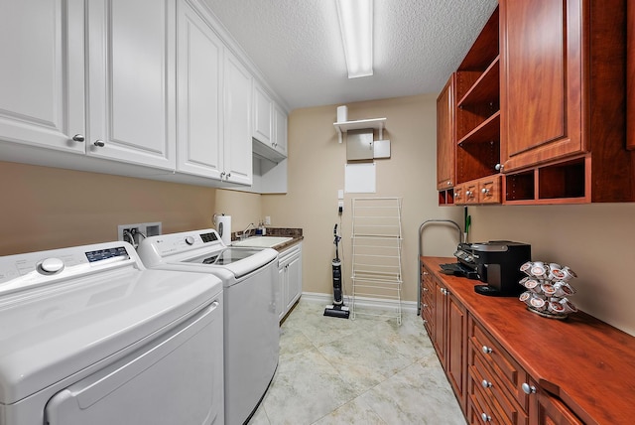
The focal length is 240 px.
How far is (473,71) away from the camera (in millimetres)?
1989

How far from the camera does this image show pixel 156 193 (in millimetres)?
1751

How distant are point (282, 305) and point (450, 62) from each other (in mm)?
2898

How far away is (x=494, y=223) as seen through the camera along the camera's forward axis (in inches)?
80.8

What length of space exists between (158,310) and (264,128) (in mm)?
2186

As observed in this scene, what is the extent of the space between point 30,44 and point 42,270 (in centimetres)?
82

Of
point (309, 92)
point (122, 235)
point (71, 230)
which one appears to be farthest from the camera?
point (309, 92)

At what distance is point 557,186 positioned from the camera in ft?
3.39

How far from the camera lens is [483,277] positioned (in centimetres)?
154

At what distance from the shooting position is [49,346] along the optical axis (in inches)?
22.1

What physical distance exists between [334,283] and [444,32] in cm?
262

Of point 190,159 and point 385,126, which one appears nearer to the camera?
point 190,159

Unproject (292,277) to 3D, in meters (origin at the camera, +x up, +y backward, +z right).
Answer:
(-0.77, -2.83, -0.30)

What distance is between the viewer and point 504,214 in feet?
6.25

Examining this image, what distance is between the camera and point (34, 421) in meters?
0.50

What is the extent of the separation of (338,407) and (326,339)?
0.79m

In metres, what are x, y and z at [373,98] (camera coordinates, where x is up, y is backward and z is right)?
(1.43, -2.98, 0.70)

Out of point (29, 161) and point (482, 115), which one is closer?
point (29, 161)

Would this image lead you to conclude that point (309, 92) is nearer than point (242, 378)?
No

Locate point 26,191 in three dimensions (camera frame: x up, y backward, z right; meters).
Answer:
(0.10, -1.10, -1.35)

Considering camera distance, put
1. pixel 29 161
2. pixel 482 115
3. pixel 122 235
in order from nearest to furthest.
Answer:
pixel 29 161 → pixel 122 235 → pixel 482 115

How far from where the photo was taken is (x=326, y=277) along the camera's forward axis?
3.18 meters

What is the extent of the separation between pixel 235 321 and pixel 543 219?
190 centimetres
